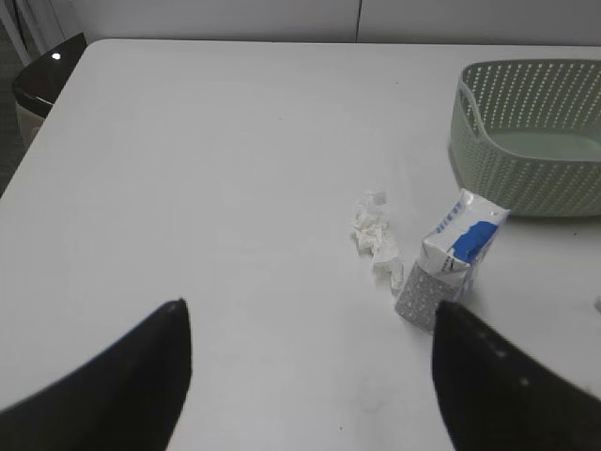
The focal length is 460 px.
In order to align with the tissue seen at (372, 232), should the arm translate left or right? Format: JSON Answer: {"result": "right"}
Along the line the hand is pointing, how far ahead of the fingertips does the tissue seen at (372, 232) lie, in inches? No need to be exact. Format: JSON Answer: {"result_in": 12}
